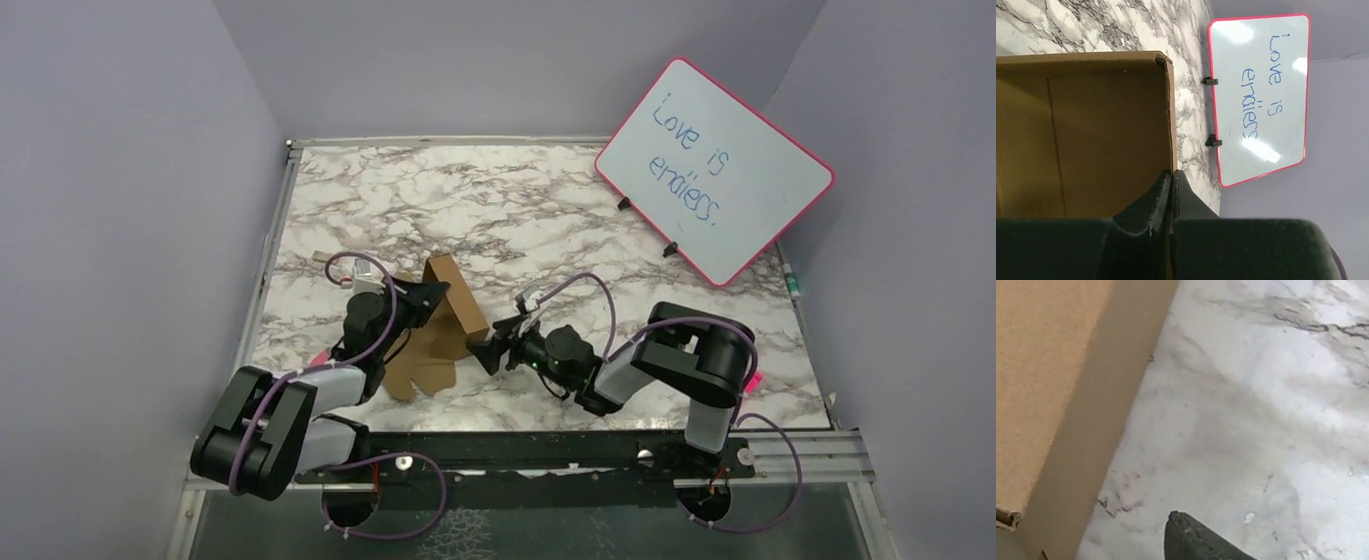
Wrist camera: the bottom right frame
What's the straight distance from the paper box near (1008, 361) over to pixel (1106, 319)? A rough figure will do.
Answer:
Approx. 3 cm
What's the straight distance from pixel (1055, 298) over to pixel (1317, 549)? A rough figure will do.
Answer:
Approx. 11 cm
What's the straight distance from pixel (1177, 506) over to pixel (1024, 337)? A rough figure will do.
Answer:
Approx. 10 cm
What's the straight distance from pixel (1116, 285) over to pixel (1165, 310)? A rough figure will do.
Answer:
Approx. 10 cm
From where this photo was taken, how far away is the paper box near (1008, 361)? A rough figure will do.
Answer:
Approx. 12 cm
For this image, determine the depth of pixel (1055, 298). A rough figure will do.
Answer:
Approx. 13 cm
